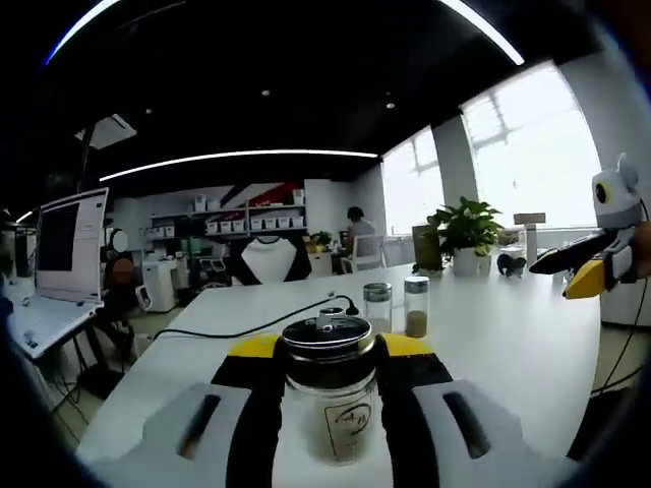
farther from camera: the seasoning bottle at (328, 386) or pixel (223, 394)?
The seasoning bottle at (328, 386), it's more distant.
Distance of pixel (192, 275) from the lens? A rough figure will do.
324 centimeters.
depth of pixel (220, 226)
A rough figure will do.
Looks like 456 centimeters.
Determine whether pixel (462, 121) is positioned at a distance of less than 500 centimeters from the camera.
Yes
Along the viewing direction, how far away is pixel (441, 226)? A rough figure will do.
Somewhere near 99 centimeters.
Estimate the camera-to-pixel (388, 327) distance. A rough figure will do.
That's 37 centimeters.
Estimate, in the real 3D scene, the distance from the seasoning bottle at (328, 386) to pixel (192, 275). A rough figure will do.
About 407 centimeters, straight-line.
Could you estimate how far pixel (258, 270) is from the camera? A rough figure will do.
Around 113 centimeters.
